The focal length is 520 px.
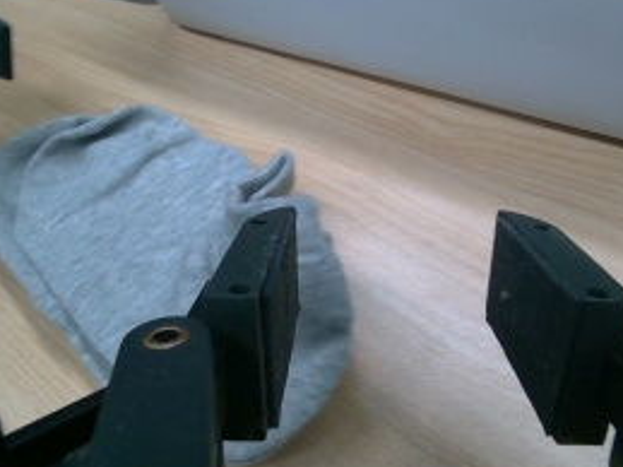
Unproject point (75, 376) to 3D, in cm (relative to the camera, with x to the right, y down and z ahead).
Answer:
(-7.1, 4.3, 16.3)

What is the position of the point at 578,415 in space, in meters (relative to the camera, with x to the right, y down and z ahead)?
(0.037, 0.025, 0.069)

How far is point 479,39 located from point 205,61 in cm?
14.0

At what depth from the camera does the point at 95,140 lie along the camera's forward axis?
0.22 meters

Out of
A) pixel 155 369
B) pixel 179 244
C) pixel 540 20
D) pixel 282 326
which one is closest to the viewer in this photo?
pixel 155 369

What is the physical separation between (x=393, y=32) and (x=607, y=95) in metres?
0.08

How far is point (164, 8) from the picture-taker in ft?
0.92

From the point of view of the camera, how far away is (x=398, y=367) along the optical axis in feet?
0.47

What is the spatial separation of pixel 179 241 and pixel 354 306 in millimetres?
65

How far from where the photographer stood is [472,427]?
0.13 m

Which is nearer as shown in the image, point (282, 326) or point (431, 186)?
point (282, 326)

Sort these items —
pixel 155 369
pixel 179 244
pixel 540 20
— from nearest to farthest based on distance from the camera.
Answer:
pixel 155 369 < pixel 540 20 < pixel 179 244

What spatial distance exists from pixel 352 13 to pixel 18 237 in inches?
5.84

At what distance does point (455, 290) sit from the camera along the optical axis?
6.04 inches

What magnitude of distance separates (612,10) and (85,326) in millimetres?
181

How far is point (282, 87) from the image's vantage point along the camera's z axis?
23.4 cm

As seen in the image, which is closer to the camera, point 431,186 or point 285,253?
point 285,253

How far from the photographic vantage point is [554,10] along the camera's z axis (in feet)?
0.49

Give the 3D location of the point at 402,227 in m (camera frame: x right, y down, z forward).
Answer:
(0.031, -0.002, 0.172)

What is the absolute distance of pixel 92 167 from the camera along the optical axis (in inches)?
8.21

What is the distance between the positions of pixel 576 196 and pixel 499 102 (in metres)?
0.05

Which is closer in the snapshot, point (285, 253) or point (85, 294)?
point (285, 253)

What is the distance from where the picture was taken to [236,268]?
0.08 m
